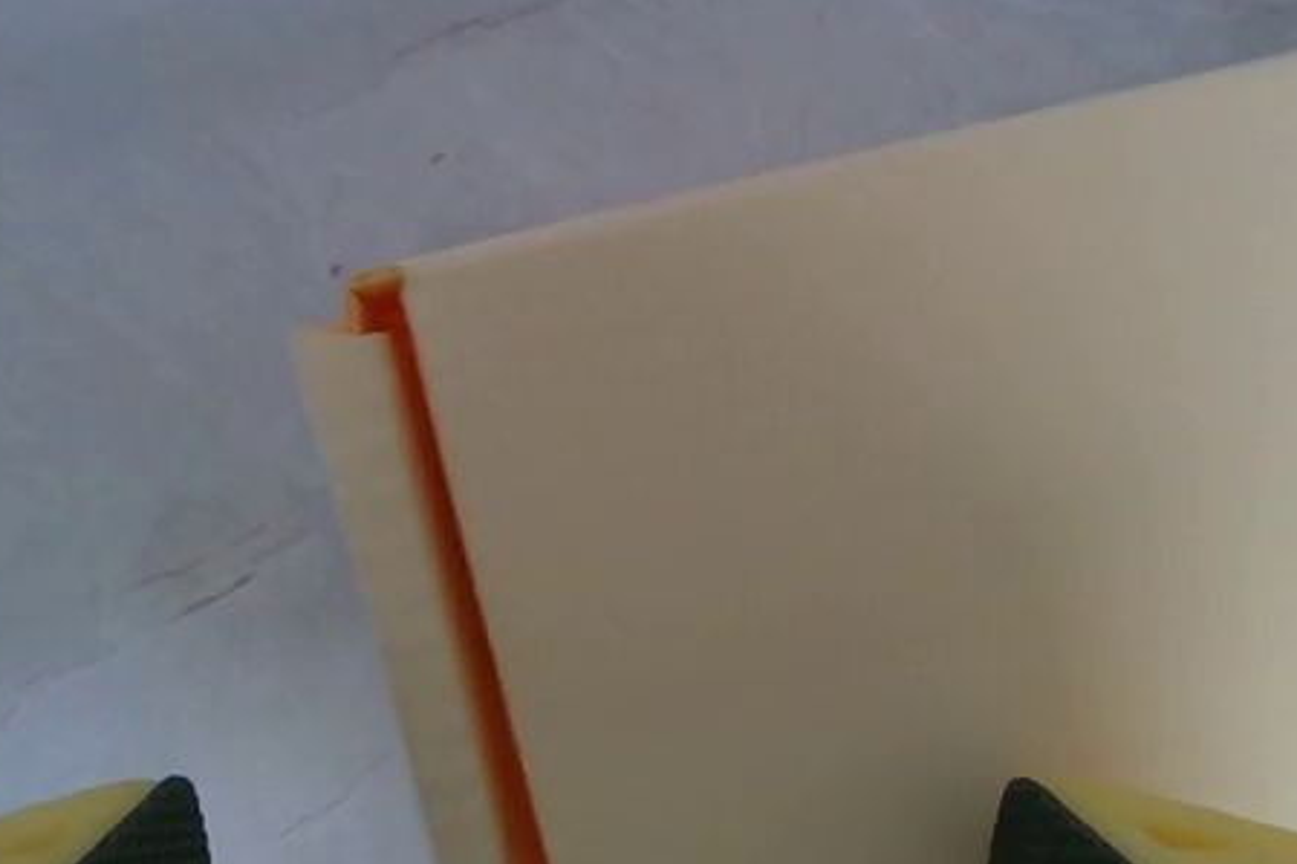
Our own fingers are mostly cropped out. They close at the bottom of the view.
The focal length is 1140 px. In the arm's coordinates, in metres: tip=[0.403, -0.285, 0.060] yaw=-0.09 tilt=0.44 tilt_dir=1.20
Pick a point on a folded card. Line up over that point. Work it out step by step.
Folded card: pixel (980, 524)
Where the gripper would land: (592, 828)
Offset right in the image ~ 0.032 m
Offset up in the image ~ 0.025 m
Image right, in the arm's axes = (cos(yaw), sin(yaw)) = (cos(-0.09), sin(-0.09)) = (0.996, -0.090)
Image up, in the arm's axes = (-sin(yaw), cos(yaw)) = (0.090, 0.996)
Move = offset right * image right + offset up * image up = 0.032 * (0.996, -0.090) + 0.025 * (0.090, 0.996) = (0.034, 0.022) m
New position = tip + move = (0.403, -0.285) + (0.034, 0.022) = (0.437, -0.263) m
Distance to move = sqrt(0.034**2 + 0.022**2) = 0.040 m
Lined up before moving (within 0.02 m)? 0.040 >= 0.02, so no
